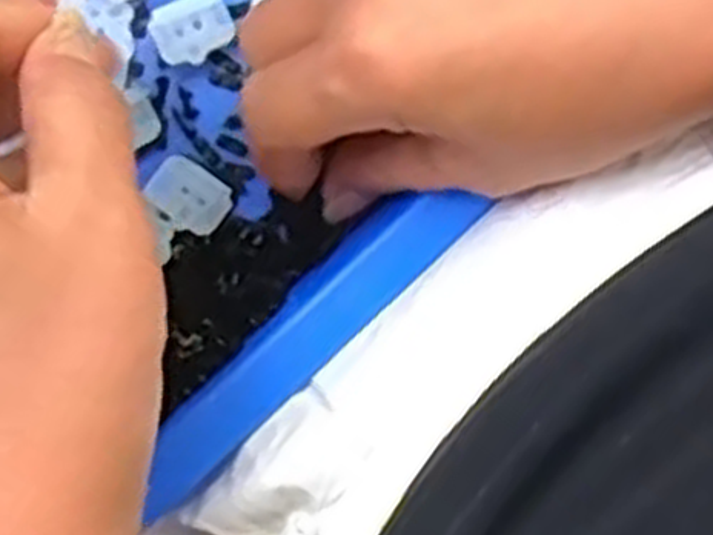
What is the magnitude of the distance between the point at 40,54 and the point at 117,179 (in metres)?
0.038

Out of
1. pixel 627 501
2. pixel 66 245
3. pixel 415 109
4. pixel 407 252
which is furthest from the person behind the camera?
pixel 407 252

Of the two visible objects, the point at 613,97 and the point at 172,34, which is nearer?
the point at 613,97

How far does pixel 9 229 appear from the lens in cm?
23.6

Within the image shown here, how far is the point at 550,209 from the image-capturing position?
0.977 feet

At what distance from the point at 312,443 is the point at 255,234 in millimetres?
68

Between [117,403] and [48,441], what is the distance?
0.62 inches

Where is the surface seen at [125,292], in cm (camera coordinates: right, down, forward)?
(-4.5, 0.5, 24.2)

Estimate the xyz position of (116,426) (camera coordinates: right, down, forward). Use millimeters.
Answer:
(-45, 30, 235)

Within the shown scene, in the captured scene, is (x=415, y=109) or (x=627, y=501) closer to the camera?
(x=627, y=501)

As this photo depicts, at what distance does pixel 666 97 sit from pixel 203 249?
14.0 centimetres

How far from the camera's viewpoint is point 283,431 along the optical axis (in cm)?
30.6

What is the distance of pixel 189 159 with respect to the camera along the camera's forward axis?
1.117 feet

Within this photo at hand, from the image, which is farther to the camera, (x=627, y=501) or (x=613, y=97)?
(x=613, y=97)

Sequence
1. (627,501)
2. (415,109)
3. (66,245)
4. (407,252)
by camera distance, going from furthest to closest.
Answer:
(407,252)
(415,109)
(66,245)
(627,501)

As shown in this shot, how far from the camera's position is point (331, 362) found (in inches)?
12.29

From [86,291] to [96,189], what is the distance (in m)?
0.023

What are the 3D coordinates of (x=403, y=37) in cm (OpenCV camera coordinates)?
(1.0, -5.0, 26.0)

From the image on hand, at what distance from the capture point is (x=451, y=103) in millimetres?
262

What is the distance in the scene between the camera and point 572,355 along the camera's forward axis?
252mm

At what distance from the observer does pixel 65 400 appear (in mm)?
228

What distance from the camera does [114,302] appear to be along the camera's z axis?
23.9 centimetres
